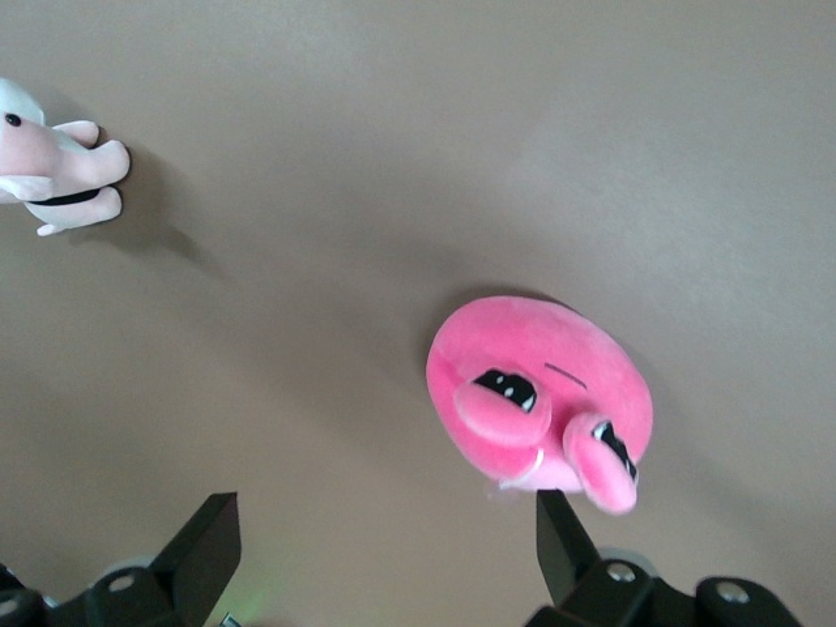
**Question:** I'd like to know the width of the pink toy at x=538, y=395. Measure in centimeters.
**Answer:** 18.3

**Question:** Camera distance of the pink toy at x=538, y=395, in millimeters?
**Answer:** 323

